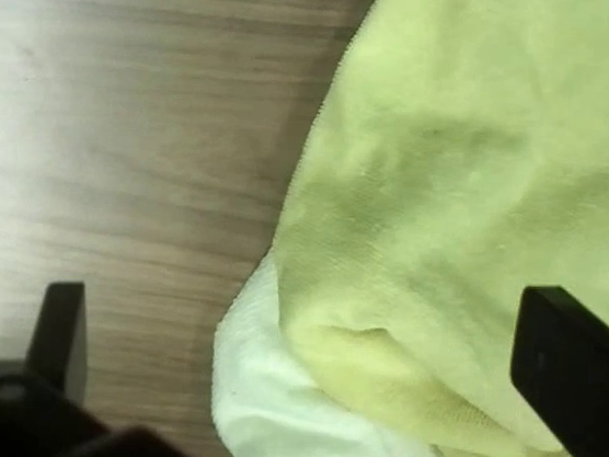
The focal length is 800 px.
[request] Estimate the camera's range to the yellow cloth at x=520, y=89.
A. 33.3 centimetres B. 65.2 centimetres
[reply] A. 33.3 centimetres
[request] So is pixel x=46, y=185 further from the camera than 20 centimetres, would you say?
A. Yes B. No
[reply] A. Yes
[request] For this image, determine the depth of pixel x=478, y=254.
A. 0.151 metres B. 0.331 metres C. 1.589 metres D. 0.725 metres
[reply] B. 0.331 metres
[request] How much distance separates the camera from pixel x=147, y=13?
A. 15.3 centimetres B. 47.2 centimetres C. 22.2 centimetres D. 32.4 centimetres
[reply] D. 32.4 centimetres
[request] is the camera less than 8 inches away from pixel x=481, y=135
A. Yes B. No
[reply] B. No
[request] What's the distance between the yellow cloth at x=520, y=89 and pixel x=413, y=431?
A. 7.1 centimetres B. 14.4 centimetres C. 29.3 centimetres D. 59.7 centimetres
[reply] B. 14.4 centimetres
